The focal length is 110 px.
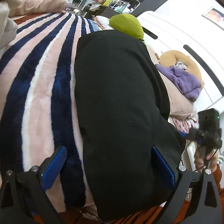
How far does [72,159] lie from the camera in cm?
11.6

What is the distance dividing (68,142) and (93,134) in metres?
0.042

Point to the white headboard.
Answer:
(195, 43)

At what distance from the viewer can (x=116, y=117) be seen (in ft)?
0.368

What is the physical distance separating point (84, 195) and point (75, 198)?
0.046 feet

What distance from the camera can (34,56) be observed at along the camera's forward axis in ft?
0.559

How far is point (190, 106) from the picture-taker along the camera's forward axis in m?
0.464

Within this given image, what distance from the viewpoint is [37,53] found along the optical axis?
179 millimetres

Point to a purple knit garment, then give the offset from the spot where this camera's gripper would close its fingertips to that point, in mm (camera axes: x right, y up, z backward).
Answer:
(185, 79), offset (397, 218, -319)

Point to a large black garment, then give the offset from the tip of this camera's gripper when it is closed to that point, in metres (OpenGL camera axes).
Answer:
(117, 103), offset (0.011, 0.050, 0.010)

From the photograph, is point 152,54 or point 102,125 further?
point 152,54

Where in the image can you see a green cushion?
(126, 24)

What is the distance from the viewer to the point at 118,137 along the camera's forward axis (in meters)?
0.104

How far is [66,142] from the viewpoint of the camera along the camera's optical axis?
12.6cm

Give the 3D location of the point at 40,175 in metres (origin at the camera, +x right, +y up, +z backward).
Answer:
(-0.053, -0.047, -0.055)

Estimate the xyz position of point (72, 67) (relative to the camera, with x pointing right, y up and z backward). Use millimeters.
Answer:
(-91, 103, -216)

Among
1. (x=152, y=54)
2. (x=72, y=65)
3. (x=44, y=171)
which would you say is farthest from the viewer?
(x=152, y=54)

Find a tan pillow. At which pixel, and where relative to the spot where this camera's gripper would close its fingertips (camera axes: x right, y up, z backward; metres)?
(186, 60), offset (0.585, 0.444, -0.462)

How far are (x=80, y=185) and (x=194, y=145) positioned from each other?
0.653 metres

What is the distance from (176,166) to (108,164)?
65 millimetres

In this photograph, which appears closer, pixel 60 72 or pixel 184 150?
pixel 60 72

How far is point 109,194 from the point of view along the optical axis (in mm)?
83
